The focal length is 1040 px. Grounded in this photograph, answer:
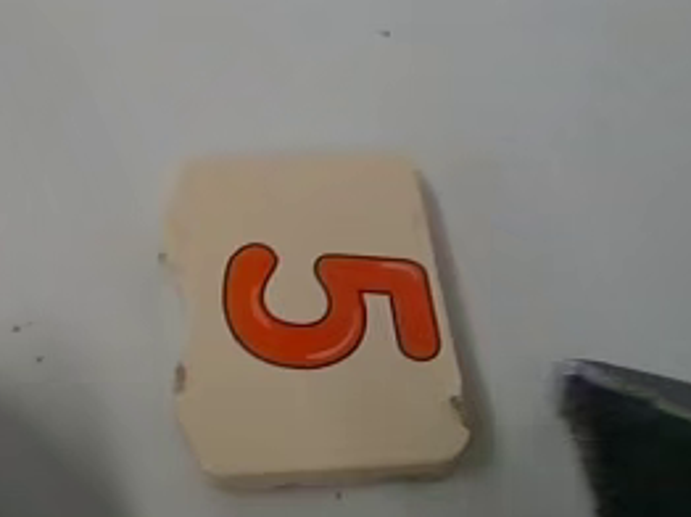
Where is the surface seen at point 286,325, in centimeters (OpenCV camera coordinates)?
(-0.6, 0.7, 10.2)

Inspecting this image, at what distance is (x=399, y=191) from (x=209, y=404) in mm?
32

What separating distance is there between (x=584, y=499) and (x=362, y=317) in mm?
27

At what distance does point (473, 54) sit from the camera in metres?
0.126

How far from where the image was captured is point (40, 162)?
0.111m

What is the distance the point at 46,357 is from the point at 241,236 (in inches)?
0.94

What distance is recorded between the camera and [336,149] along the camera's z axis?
0.117 m

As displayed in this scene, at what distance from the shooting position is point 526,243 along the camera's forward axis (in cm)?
11.5

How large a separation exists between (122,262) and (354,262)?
0.024 m

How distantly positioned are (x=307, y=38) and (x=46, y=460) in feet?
0.193

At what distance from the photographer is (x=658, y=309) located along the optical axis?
0.113 m

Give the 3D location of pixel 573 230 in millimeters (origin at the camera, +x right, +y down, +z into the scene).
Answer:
(24, -3, 116)

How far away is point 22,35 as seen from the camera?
119mm

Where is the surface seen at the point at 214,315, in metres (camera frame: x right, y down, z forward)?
(-0.013, 0.006, 0.102)

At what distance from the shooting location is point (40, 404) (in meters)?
0.098

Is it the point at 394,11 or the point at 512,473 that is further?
the point at 394,11

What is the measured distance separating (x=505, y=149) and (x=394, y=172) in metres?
0.014

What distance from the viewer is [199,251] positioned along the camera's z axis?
0.106 metres

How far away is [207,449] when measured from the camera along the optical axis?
0.096 metres

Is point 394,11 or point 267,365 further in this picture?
point 394,11
